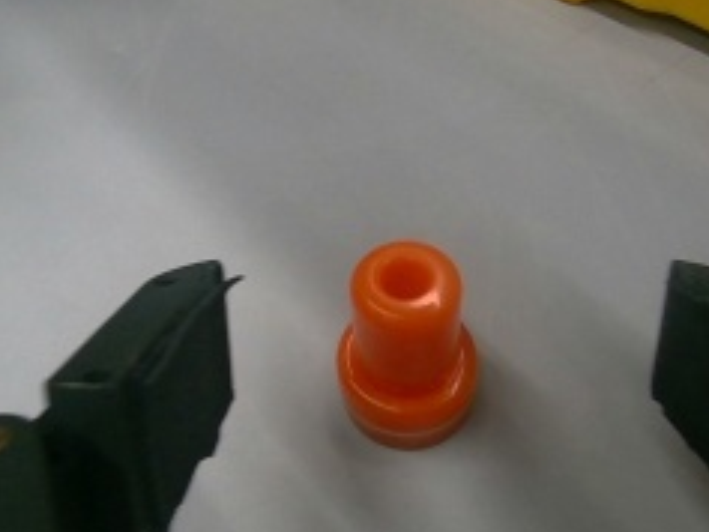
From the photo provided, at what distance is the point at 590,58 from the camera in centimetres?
19.8

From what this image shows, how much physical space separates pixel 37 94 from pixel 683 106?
189mm

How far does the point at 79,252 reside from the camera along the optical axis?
15.9 cm

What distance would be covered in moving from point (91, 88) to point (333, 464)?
0.141 metres

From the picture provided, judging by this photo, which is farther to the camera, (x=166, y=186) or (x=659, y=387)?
(x=166, y=186)

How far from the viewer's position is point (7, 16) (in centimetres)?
22.7

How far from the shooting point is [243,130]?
184mm

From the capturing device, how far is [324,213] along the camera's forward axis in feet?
0.533

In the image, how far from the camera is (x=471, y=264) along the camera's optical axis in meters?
0.150

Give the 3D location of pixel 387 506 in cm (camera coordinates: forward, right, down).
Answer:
(11.6, 0.6, 4.4)

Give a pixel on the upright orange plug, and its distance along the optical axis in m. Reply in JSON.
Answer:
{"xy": [405, 342], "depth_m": 0.102}

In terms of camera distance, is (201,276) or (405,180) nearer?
(201,276)

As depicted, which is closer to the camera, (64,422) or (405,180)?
(64,422)

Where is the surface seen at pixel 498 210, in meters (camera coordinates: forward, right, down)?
(0.160, 0.036, -0.014)

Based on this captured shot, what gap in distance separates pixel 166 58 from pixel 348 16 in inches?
2.38

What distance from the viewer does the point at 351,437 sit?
125 millimetres

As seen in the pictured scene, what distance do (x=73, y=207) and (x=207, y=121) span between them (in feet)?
0.144

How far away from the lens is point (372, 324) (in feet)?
0.335
